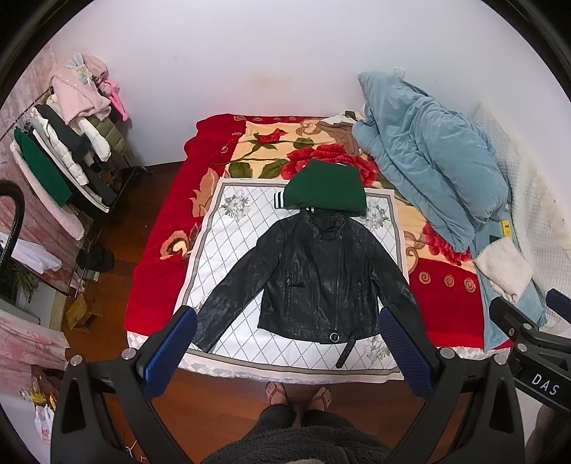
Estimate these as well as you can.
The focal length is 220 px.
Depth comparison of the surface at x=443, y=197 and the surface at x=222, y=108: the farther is the surface at x=222, y=108.
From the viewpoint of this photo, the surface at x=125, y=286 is 115.2 centimeters away.
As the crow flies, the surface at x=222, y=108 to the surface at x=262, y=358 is 140.9 centimeters.
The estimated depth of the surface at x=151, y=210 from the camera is 143.9 centimeters.
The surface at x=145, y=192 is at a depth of 153.7 centimeters.
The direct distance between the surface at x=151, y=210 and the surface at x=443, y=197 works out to 181.4 centimeters.
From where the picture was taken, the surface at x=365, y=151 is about 96.3 centimeters away.
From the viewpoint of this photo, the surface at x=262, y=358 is 56.4 centimeters away.
